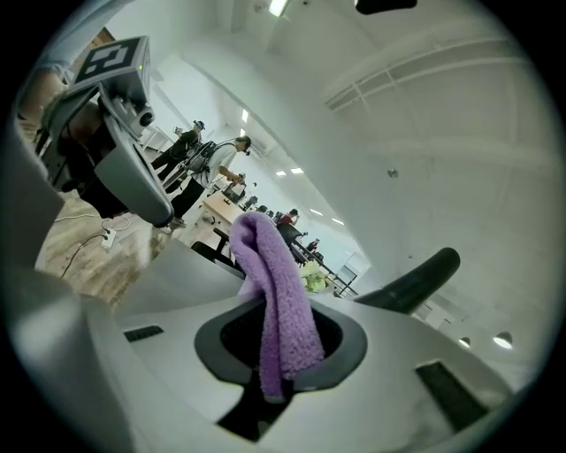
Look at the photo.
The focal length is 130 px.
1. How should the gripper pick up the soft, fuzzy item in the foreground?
Pinch a fold of it between the fingers and lift it gently so it doesn't snag or slip.
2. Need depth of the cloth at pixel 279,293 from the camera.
around 72 millimeters
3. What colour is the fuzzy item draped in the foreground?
Purple
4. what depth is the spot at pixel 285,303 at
around 66 millimeters
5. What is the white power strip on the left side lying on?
The floor
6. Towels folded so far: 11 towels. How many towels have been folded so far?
So far, 11 towels have been folded.
